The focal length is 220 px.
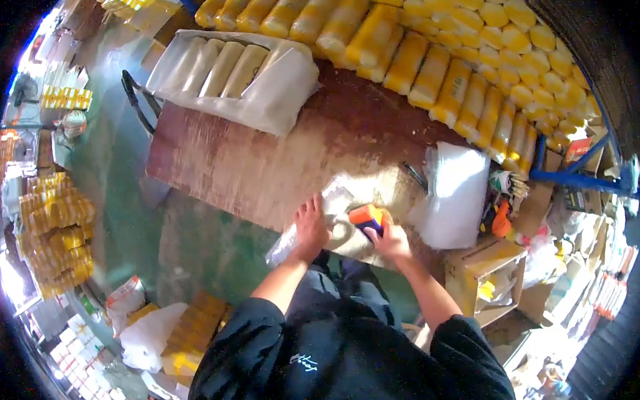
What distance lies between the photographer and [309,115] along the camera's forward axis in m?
0.665

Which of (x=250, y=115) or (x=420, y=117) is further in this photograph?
(x=420, y=117)

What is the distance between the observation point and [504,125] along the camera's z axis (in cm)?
56.7

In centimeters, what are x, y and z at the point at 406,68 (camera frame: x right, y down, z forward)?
(27.4, -42.2, 57.2)

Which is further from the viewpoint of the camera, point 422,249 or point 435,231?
point 422,249

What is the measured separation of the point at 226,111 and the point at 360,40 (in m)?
0.416

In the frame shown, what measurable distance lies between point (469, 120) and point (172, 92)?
39.74 inches

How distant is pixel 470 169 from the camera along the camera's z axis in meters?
0.622

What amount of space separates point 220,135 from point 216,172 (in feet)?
0.419

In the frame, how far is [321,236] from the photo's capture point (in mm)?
569

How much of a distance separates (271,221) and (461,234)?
670mm

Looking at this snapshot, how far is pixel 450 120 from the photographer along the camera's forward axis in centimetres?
60.2

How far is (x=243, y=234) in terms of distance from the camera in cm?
156.2

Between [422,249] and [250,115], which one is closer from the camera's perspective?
[250,115]

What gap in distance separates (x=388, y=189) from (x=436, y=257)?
13.32 inches

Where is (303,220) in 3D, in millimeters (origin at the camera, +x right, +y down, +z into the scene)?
(-44, 56, 594)

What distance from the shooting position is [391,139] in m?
0.676

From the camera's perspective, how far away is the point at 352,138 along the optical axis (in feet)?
2.195

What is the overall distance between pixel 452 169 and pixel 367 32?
19.66 inches

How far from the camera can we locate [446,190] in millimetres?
621

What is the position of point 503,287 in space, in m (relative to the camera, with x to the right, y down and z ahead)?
(0.664, 0.318, 0.542)
